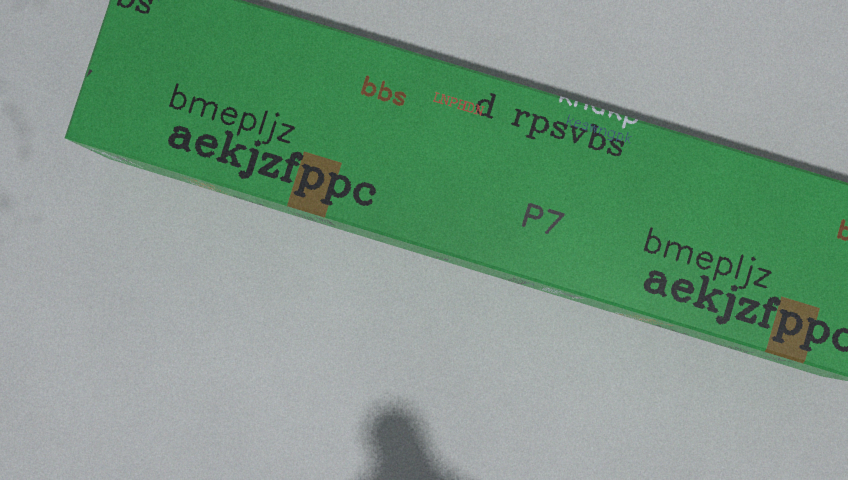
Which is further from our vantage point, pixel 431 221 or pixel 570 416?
pixel 570 416

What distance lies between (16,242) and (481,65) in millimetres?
141

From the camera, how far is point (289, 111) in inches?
10.28

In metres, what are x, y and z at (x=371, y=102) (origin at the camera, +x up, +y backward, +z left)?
(0.034, -0.261, 0.013)

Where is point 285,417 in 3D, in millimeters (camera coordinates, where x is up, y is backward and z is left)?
(-50, -296, 39)

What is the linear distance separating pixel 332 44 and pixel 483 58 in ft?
0.184

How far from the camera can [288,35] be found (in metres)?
0.262

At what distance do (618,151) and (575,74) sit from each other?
0.048m

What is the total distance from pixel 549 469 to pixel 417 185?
9.2cm

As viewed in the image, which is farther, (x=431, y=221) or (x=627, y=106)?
(x=627, y=106)

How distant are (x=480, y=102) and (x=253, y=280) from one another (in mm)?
85

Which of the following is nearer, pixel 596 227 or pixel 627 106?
pixel 596 227

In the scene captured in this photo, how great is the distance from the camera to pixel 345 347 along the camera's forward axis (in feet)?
0.973

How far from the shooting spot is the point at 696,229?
0.259 m

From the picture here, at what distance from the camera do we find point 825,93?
30.1 cm

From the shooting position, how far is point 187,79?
26.2 centimetres

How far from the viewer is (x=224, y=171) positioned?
0.260m

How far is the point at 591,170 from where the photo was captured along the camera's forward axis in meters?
0.260

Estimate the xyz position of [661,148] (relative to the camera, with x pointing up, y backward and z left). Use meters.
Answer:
(0.023, -0.260, -0.058)

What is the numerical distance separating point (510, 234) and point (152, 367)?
4.35 inches

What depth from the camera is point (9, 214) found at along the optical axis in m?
0.299
